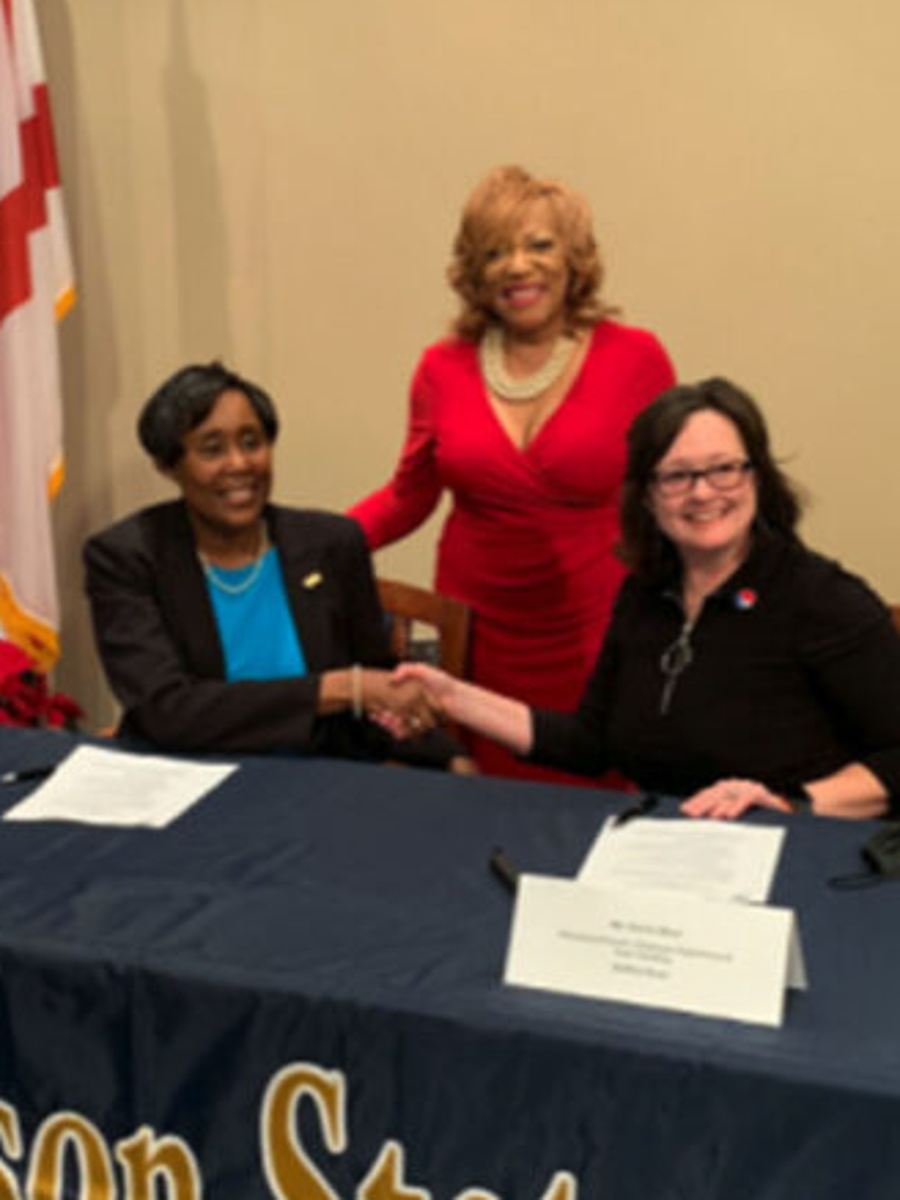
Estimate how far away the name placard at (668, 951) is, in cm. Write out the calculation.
Edges: (510, 925), (799, 972)
Physical span ≈ 23.7 cm
Apparent span = √((799 − 510)² + (972 − 925)²) = 293 px
Focal length ≈ 1950 px
Distance = focal length × physical span ÷ apparent span = 1950 × 23.7 ÷ 293 = 157.7 cm
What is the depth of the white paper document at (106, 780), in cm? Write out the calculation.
Edges: (3, 819), (237, 769)
Physical span ≈ 27.5 cm
Apparent span = √((237 − 3)² + (819 − 769)²) = 239 px
Distance = focal length × physical span ÷ apparent span = 1950 × 27.5 ÷ 239 = 224.4 cm
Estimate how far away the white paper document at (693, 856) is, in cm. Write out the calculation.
Edges: (591, 844), (778, 866)
Physical span ≈ 17.8 cm
Apparent span = √((778 − 591)² + (866 − 844)²) = 188 px
Distance = focal length × physical span ÷ apparent span = 1950 × 17.8 ÷ 188 = 184.6 cm
